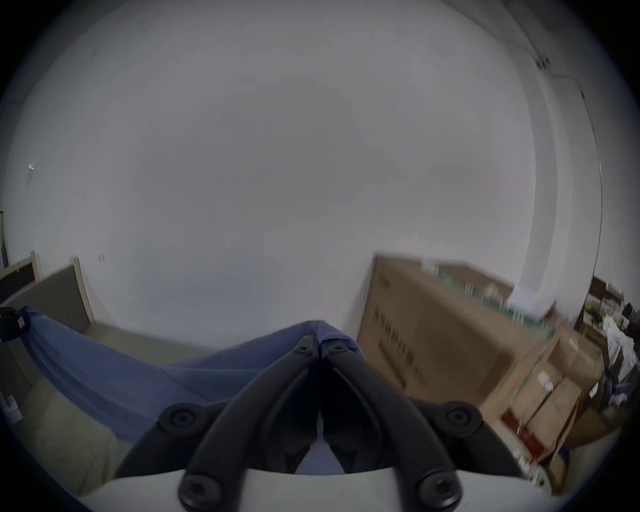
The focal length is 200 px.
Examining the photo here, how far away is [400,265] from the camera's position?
0.630m

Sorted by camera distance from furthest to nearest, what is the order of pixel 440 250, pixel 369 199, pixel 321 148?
pixel 440 250
pixel 369 199
pixel 321 148

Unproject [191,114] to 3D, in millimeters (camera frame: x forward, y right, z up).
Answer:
(494, -461, 510)

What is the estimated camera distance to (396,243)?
73.5cm

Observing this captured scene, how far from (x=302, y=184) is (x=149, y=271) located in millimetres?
718

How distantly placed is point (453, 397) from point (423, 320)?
205 mm

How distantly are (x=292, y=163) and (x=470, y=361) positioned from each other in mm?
715

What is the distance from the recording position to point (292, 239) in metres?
0.678

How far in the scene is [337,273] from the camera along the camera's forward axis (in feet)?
2.427

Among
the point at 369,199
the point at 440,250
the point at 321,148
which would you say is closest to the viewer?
the point at 321,148

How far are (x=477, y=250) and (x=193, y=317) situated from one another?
135.6 centimetres

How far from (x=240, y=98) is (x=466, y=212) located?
3.383ft

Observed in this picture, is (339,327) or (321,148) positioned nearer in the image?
(321,148)

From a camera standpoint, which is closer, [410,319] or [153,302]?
[410,319]

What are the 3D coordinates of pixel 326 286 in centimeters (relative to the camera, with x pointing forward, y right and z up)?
(74.7, 2.3, -11.7)

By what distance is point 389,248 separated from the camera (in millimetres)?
738

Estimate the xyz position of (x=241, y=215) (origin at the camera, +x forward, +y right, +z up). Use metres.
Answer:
(0.628, -0.266, 0.138)

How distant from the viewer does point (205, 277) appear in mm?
666

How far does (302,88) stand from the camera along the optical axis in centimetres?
53.3

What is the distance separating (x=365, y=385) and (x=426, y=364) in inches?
17.96

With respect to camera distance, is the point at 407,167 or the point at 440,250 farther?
the point at 440,250

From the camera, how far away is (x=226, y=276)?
0.678m

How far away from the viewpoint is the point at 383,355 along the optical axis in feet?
1.960
